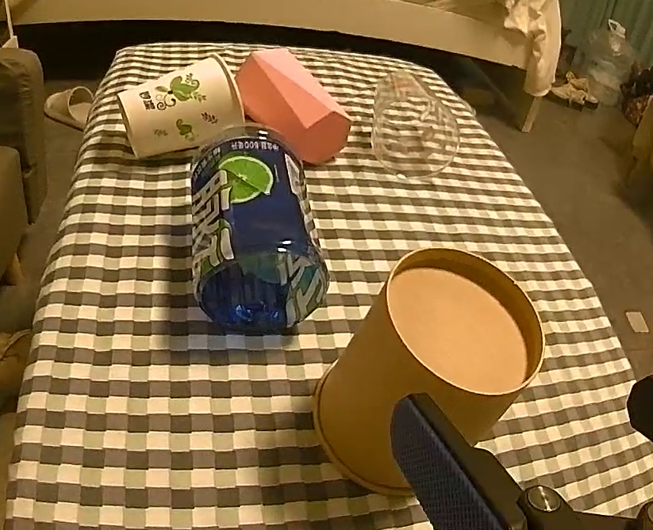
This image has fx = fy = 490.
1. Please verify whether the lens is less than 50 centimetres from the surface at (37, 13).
No
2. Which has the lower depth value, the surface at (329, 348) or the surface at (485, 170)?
The surface at (329, 348)
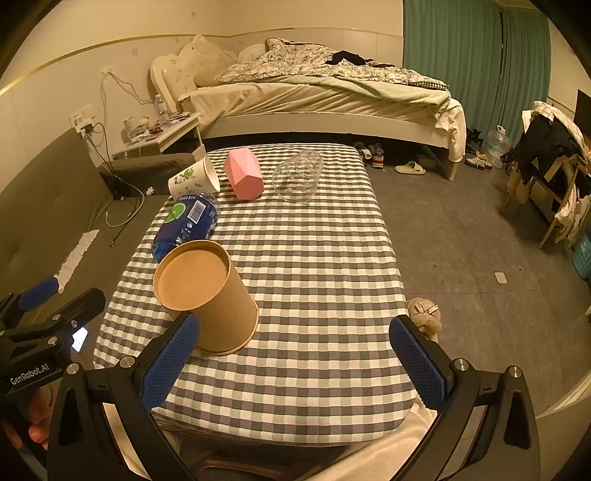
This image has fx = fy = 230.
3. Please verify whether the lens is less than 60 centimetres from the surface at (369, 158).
No
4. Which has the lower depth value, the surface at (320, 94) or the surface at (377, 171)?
The surface at (320, 94)
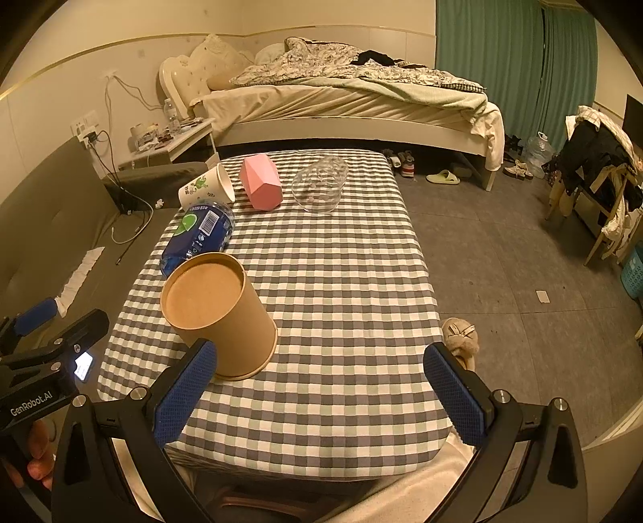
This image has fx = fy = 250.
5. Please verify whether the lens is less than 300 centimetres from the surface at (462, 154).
Yes
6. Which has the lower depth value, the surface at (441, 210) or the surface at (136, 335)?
The surface at (136, 335)
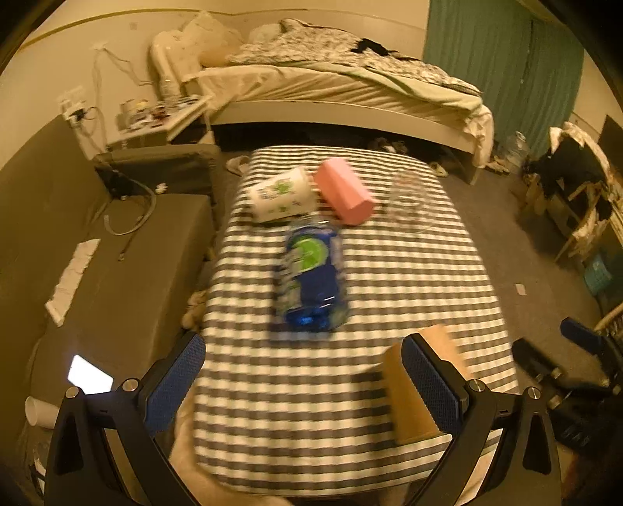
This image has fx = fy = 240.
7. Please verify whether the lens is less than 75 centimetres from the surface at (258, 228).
Yes
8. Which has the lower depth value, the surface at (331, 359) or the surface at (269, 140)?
The surface at (331, 359)
